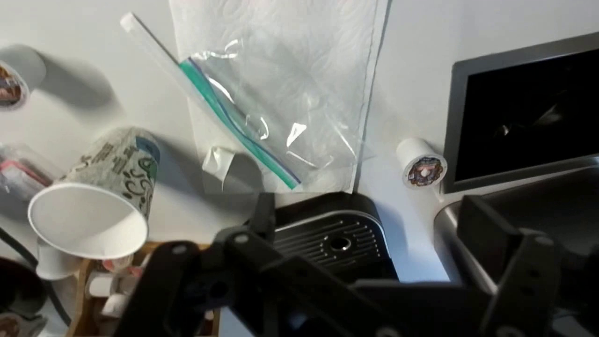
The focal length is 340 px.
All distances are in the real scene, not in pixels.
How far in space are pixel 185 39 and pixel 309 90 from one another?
125mm

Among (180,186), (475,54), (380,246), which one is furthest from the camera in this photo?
(380,246)

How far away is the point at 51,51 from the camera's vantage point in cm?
30.3

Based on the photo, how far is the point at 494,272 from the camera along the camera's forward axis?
0.431 feet

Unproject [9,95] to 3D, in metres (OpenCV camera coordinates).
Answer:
(-0.236, -0.060, 0.277)

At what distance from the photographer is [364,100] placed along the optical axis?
14.24 inches

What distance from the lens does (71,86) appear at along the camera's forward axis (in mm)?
324

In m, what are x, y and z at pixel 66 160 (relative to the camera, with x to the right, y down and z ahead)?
(-0.256, -0.010, 0.374)

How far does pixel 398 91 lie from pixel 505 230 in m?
0.259

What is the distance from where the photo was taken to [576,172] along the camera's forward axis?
46.7 centimetres

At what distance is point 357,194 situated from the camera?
0.445 meters

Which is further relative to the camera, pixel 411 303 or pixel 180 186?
pixel 180 186

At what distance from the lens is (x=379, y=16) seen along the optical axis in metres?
0.311

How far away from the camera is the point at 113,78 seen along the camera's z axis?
1.061 ft

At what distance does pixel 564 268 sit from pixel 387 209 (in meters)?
0.368

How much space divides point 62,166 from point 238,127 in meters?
0.206

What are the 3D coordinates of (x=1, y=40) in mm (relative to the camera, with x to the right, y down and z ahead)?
(-257, -111, 293)

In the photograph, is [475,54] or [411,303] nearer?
[411,303]

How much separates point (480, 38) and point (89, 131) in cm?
40.4

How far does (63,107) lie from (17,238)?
0.713 feet

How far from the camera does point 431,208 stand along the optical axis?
1.581 ft

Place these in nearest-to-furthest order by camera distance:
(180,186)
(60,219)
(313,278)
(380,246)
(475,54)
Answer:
(313,278) < (60,219) < (475,54) < (180,186) < (380,246)

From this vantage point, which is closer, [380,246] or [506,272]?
[506,272]
